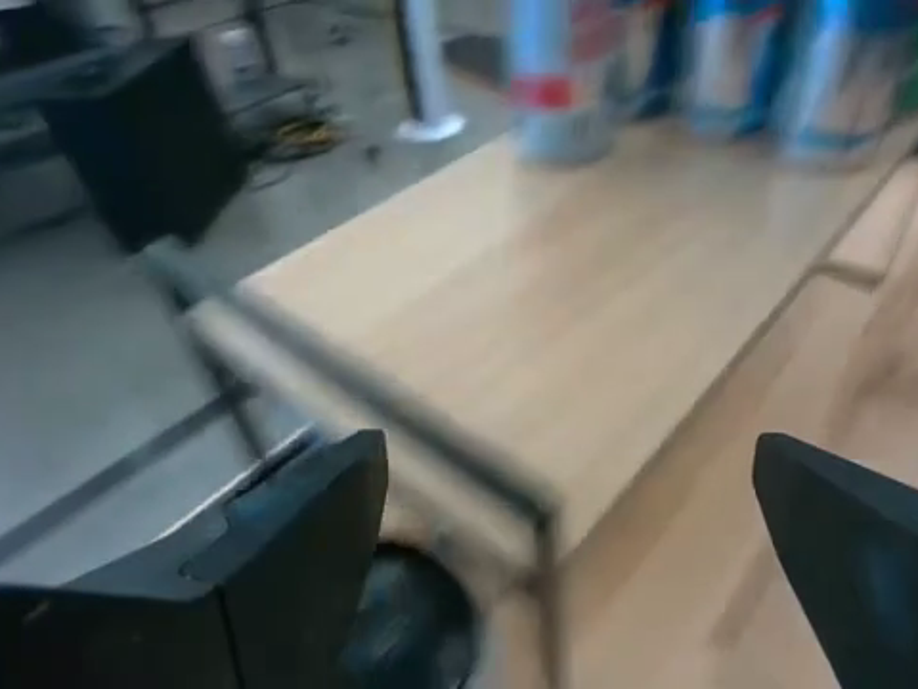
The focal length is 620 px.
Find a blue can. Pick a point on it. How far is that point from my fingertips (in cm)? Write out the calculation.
Where the fingertips would meet: at (573, 459), depth ≈ 11.0 cm
Blue can: at (857, 31), depth ≈ 26.5 cm
Ahead = object depth - fingertip depth = 26.5 - 11.0 = 15.5 cm
Right of the fingertips ≈ 13.8 cm
Down from the fingertips ≈ -15.7 cm
Total distance = sqrt(ahead^2 + right^2 + down^2) = sqrt(15.5^2 + 13.8^2 + (-15.7)^2) = 26.0 cm
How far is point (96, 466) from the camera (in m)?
1.50
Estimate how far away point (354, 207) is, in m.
2.35
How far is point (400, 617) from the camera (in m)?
0.15
